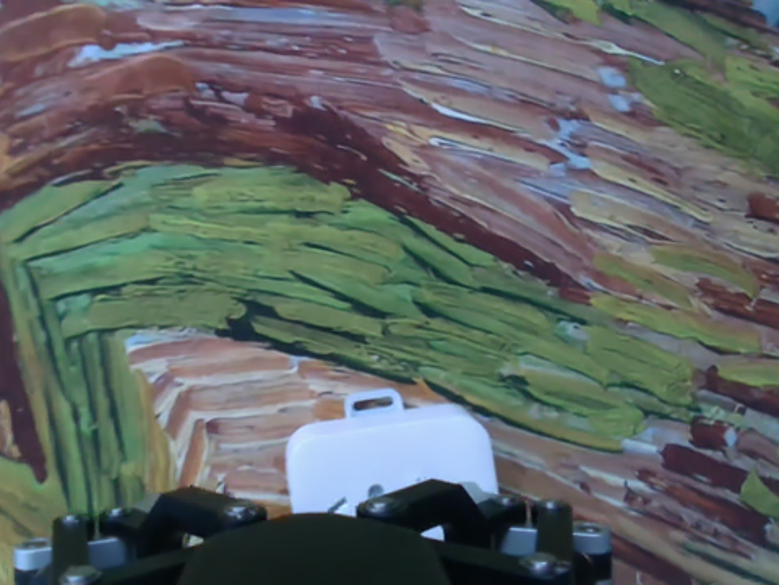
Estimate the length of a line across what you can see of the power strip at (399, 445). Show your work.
Actual size ≈ 7.1 cm
Endpoints: (287, 461), (489, 434)
Apparent size = √((489 - 287)² + (461 - 434)²) = 204 px
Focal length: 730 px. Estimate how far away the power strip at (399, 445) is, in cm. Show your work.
Distance from the camera = focal length · actual size / apparent size = 730 · 7.1 / 204 = 25.4 cm
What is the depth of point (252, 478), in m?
0.281
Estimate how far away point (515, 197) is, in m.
0.285
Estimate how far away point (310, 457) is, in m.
0.252
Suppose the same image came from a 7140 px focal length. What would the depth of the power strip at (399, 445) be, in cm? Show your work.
Distance from the camera = focal length · actual size / apparent size = 7140 · 7.1 / 204 = 248.5 cm
